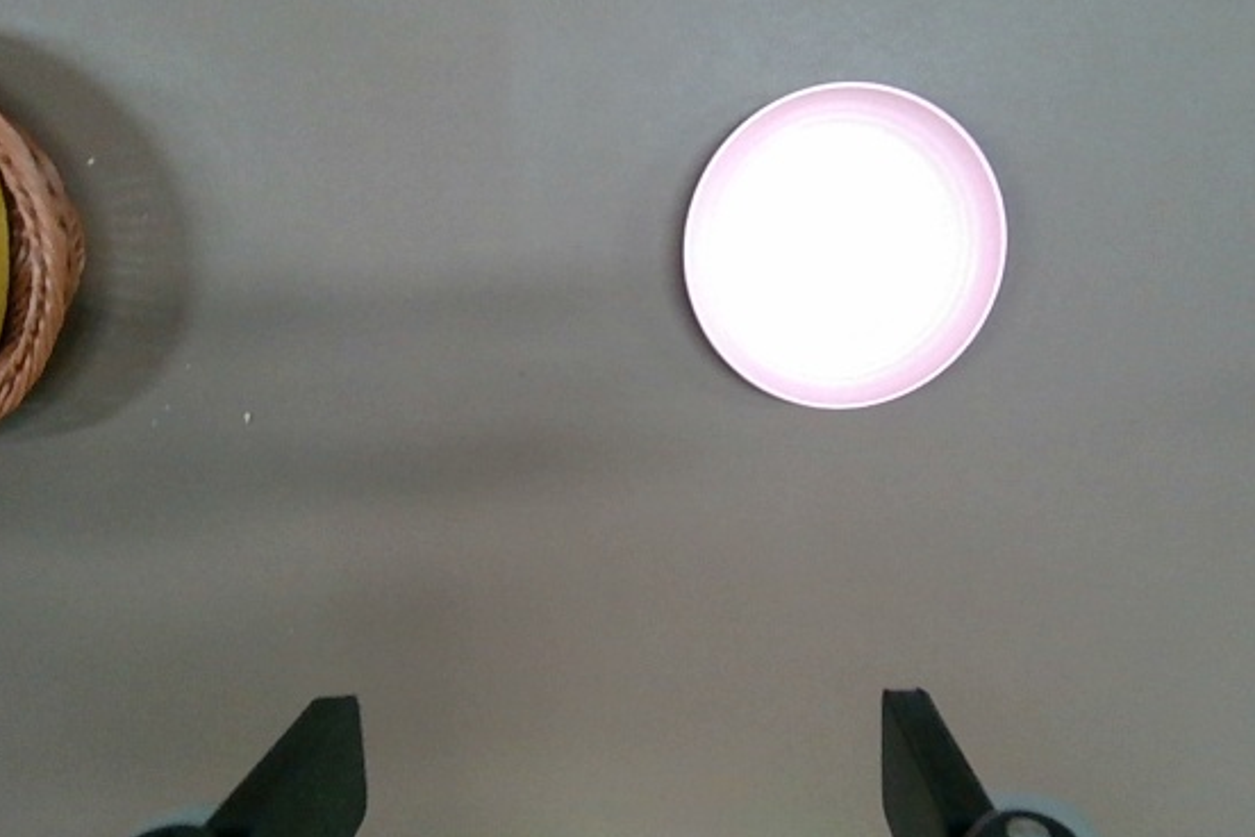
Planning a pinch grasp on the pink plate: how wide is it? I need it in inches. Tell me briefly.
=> The pink plate: about 7.9 inches.
